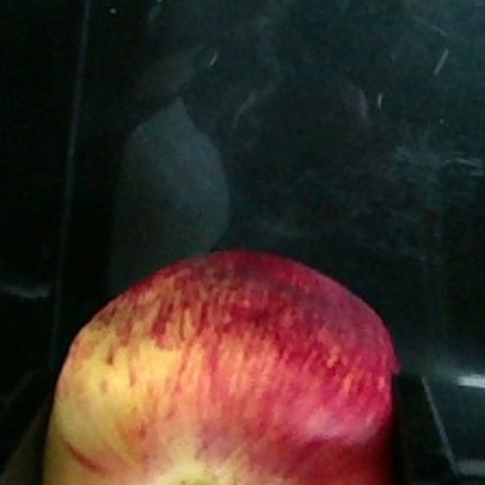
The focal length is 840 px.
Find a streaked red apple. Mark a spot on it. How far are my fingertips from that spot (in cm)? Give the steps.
Where the fingertips would meet: at (224, 441), depth ≈ 16.4 cm
Streaked red apple: at (219, 440), depth ≈ 13.0 cm
Ahead = object depth - fingertip depth = 13.0 - 16.4 = -3.4 cm
Right of the fingertips ≈ 0.1 cm
Down from the fingertips ≈ -1.3 cm
Straight-line distance = sqrt(ahead^2 + right^2 + down^2) = sqrt((-3.4)^2 + 0.1^2 + (-1.3)^2) = 3.6 cm
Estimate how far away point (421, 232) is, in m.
0.258
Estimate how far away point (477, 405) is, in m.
0.269
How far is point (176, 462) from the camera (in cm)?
13.0
